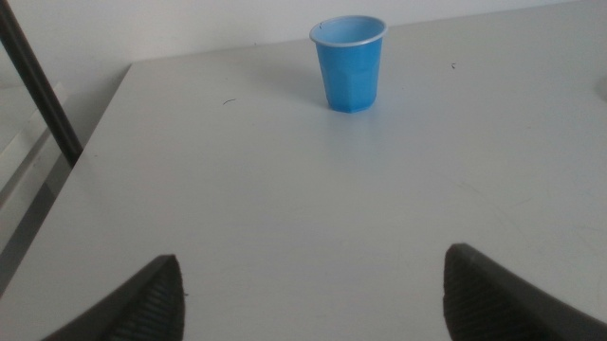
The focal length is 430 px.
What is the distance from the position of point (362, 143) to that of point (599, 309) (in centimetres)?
21.8

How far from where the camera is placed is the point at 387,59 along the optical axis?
539 millimetres

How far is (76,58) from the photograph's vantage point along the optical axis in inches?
24.00

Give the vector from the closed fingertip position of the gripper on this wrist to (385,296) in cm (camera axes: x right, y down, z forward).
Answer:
(4.6, 4.6, 14.2)

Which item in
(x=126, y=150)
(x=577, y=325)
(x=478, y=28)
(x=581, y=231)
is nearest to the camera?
(x=577, y=325)

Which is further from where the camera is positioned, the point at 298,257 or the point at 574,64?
the point at 574,64

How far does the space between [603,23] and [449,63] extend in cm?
22.9

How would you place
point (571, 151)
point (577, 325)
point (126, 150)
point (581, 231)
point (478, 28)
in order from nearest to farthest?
point (577, 325)
point (581, 231)
point (571, 151)
point (126, 150)
point (478, 28)

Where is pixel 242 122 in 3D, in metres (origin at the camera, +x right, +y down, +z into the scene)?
(-0.064, -0.050, 0.451)

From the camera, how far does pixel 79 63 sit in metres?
0.615

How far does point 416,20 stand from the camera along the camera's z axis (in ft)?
2.044

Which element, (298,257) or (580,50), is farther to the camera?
(580,50)

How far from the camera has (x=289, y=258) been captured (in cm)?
29.4

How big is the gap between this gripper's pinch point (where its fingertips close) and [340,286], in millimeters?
158

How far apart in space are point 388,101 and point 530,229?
0.678 ft

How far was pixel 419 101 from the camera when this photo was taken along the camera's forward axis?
17.47 inches

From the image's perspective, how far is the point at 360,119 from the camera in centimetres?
43.0

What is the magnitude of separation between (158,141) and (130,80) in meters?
0.184

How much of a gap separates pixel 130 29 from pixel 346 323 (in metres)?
0.518

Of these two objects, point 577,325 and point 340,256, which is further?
point 340,256

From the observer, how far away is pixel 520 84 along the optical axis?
447 millimetres

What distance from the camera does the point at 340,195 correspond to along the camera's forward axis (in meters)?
0.340

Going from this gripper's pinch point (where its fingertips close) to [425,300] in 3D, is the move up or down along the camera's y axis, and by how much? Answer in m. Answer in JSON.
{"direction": "down", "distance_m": 0.046}

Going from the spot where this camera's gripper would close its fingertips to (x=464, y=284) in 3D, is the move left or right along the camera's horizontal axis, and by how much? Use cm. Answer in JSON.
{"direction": "right", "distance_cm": 3.5}

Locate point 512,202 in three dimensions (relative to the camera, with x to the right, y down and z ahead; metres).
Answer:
(0.152, 0.023, 0.313)

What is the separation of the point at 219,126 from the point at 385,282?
10.04 inches

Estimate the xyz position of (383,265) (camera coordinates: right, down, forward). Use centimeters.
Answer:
(5.2, 6.2, 28.0)
